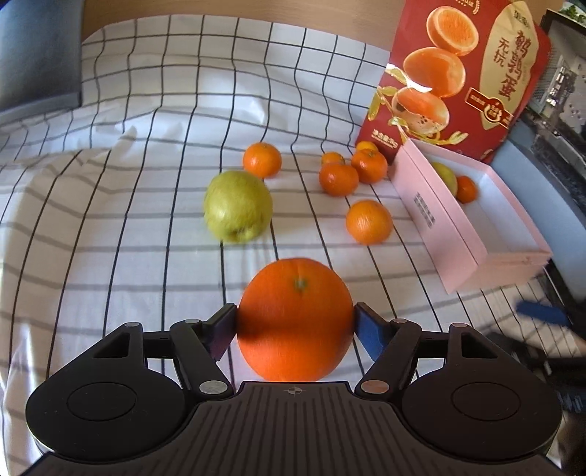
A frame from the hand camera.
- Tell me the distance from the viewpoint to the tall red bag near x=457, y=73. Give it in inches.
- The depth is 10.6 in.
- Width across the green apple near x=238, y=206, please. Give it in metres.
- That'd be about 0.055 m.
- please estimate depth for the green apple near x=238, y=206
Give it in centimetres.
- Its depth is about 20.0 cm.
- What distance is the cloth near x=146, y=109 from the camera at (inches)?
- 11.0 in or so.
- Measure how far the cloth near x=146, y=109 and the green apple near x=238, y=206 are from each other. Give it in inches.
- Looks like 8.5 in.
